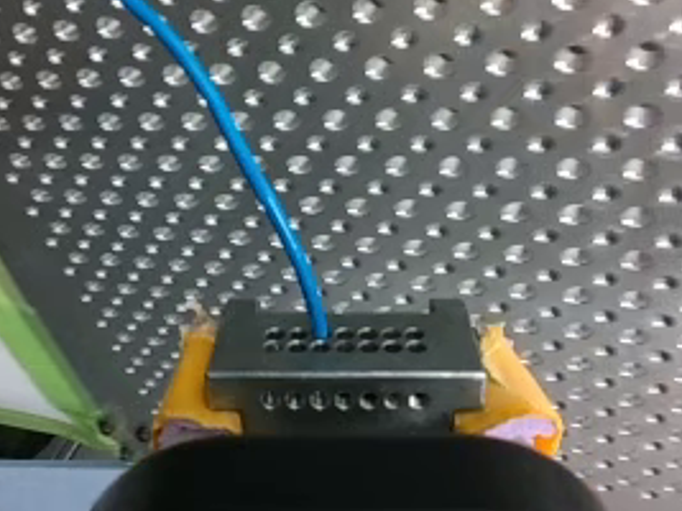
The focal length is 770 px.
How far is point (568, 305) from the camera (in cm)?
29.7
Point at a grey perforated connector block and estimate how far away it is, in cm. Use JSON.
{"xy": [376, 381], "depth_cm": 12.0}
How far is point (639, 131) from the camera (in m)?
0.237
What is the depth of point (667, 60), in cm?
22.0
